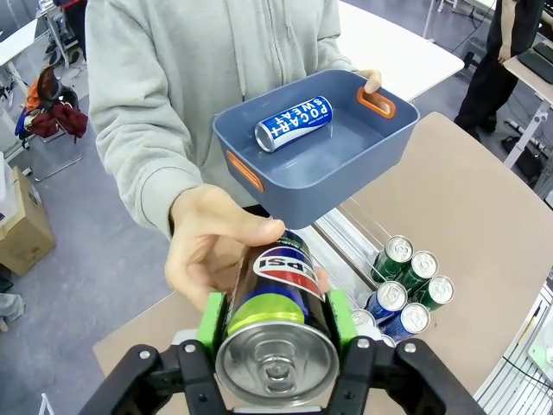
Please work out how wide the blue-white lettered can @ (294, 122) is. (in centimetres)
Roughly 5.1 centimetres.
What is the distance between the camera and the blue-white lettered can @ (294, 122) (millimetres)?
I'd say 481 millimetres.
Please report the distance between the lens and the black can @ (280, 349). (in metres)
0.106 metres from the camera.
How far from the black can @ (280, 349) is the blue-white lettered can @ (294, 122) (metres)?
The distance is about 0.421 metres.
